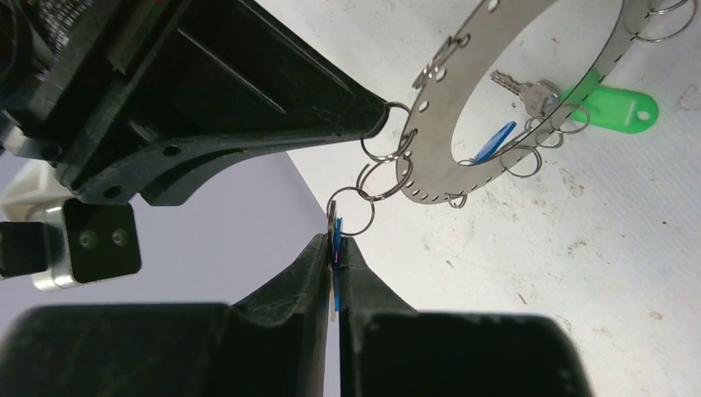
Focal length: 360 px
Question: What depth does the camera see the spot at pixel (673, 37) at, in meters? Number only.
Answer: 0.165

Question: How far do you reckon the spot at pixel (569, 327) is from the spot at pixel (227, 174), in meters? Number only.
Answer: 0.632

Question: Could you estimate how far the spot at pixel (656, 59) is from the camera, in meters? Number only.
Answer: 0.173

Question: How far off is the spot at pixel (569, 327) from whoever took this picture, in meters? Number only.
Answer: 0.299

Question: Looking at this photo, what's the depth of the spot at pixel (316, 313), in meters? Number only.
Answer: 0.084

